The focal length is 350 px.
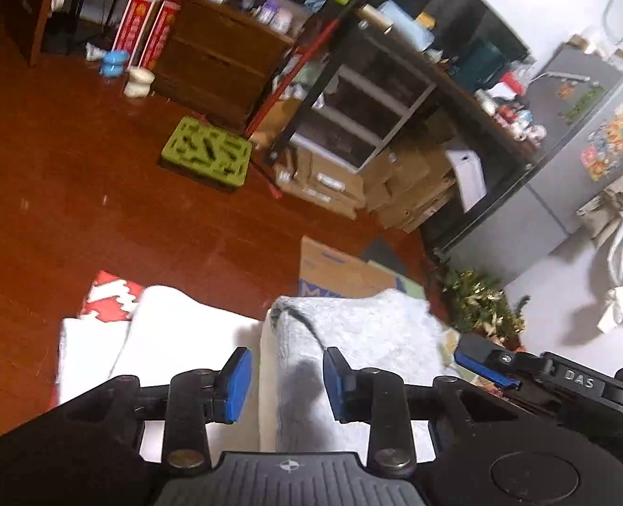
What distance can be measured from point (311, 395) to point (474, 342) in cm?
13.7

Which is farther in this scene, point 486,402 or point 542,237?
point 542,237

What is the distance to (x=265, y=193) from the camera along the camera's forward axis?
1399mm

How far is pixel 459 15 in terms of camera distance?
1252 millimetres

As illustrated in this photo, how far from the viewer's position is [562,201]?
1.33 meters

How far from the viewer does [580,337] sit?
50.15 inches

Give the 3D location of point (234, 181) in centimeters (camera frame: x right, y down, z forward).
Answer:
(-28.0, -26.3, 124.5)

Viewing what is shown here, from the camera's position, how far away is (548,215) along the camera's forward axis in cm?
140.1

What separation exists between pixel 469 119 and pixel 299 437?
157.4cm

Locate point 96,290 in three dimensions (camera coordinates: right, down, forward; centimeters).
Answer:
(-15.9, 2.6, 22.5)

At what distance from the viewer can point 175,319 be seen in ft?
0.67

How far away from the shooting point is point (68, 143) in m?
0.99

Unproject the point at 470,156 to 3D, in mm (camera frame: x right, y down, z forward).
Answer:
(683, -420, 1361)

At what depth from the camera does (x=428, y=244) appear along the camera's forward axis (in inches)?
68.36

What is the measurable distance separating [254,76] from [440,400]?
5.003 feet

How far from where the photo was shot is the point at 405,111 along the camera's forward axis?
152.9cm

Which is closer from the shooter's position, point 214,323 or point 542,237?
point 214,323

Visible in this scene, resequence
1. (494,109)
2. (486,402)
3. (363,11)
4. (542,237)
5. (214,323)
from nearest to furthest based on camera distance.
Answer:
(486,402) < (214,323) < (363,11) < (494,109) < (542,237)

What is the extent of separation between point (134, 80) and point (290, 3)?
0.75 meters

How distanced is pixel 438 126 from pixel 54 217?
1549mm

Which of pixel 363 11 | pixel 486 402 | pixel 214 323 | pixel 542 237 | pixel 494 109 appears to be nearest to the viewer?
pixel 486 402

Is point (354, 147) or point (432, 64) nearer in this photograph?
point (432, 64)

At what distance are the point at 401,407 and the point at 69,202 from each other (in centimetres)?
110.7
